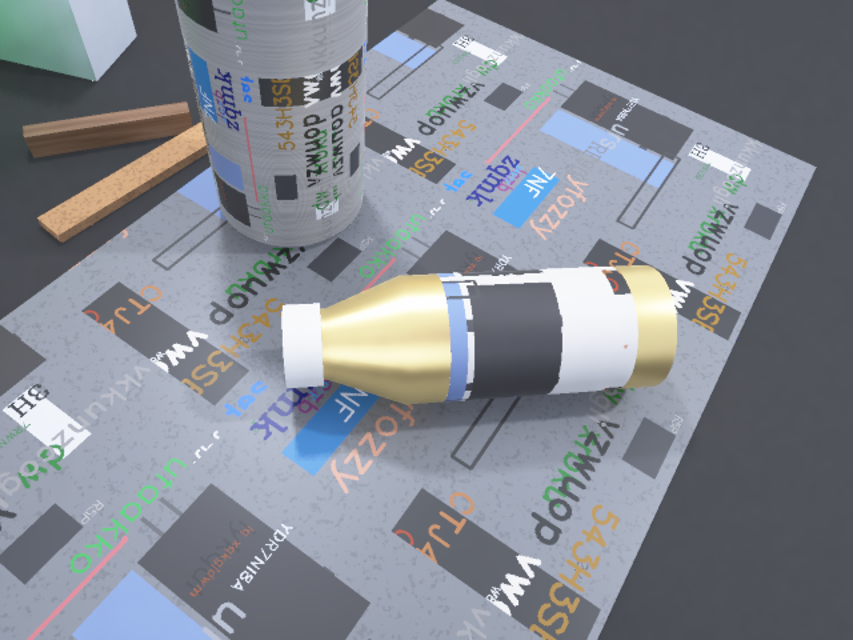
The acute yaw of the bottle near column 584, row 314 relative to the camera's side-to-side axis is 8 degrees.
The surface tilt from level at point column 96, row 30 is 90 degrees.
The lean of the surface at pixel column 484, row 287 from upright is 77 degrees.
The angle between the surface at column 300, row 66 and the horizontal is 90 degrees.
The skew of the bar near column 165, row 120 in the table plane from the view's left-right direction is 21 degrees.
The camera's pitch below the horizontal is 54 degrees.
